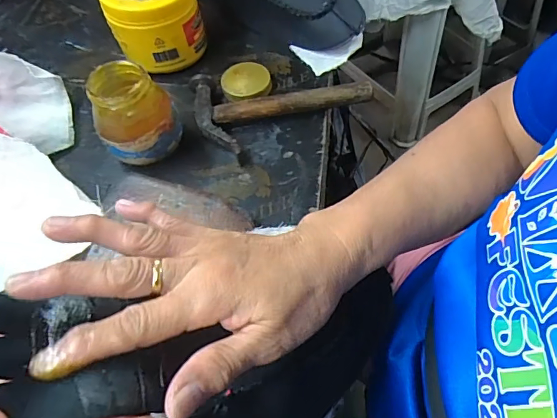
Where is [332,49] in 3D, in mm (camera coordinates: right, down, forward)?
(63, -184, 484)

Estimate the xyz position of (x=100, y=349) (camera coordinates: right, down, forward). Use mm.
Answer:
(-83, 66, 229)

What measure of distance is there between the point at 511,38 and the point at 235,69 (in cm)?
134.3

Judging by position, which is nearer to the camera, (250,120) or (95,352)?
(95,352)

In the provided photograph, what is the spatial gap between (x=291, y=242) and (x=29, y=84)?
361mm

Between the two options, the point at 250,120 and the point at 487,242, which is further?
the point at 250,120

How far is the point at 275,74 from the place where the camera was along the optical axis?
0.50 m

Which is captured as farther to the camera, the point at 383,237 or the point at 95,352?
the point at 383,237

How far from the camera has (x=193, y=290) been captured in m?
0.24

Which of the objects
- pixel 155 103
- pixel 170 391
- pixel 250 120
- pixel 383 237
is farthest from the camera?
pixel 250 120

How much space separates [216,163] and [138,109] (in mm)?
87

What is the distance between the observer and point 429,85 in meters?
1.14

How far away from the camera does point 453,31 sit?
123.6cm

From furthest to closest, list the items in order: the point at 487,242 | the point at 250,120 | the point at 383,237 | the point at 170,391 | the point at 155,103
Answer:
the point at 250,120 → the point at 155,103 → the point at 383,237 → the point at 487,242 → the point at 170,391

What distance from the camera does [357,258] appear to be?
274 mm

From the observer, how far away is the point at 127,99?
375mm

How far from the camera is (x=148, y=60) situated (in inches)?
19.33

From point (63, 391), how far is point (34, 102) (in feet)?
1.17

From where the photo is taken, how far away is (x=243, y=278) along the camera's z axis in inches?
9.63

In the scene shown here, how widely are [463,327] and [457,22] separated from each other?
1.21 m

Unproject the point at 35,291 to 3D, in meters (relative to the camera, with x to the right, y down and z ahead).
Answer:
(-0.115, 0.038, 0.231)

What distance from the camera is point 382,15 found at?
963mm

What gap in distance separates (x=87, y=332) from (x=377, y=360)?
21.6 centimetres
